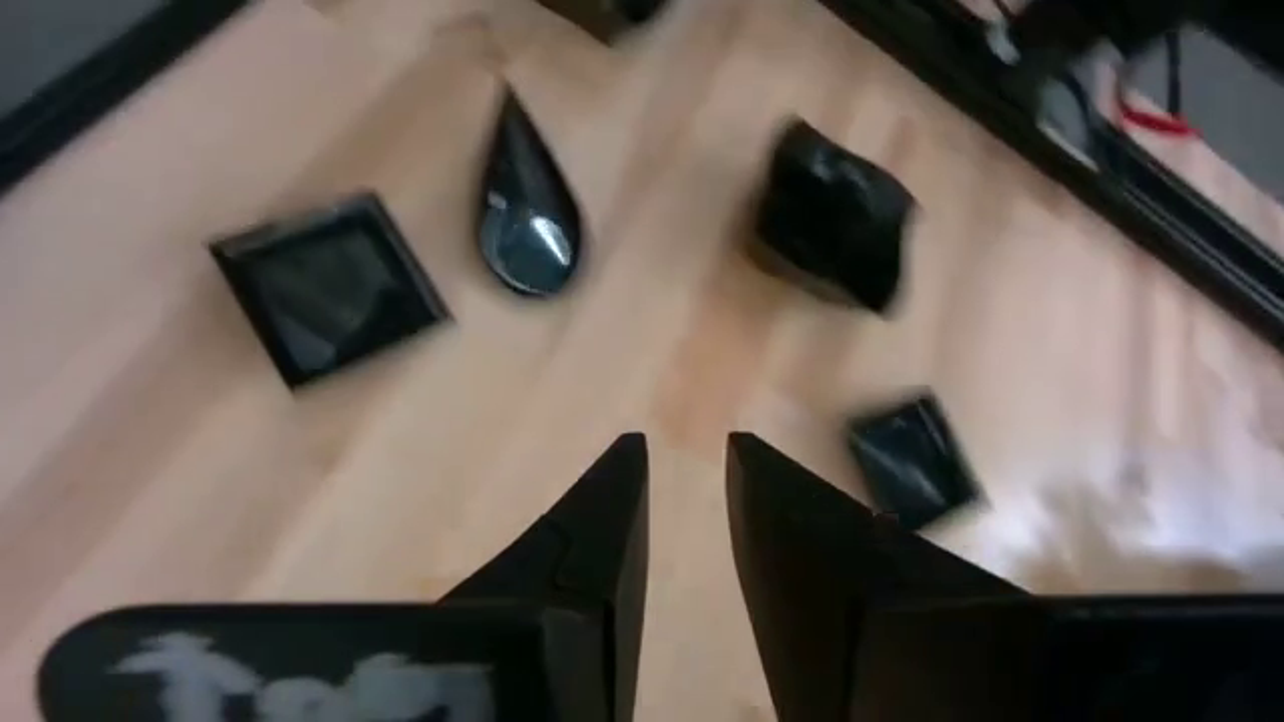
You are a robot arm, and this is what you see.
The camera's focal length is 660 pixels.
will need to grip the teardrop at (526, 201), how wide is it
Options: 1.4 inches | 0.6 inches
1.4 inches
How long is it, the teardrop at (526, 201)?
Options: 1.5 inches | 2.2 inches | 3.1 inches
3.1 inches
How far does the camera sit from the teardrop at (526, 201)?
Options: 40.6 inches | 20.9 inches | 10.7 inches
10.7 inches
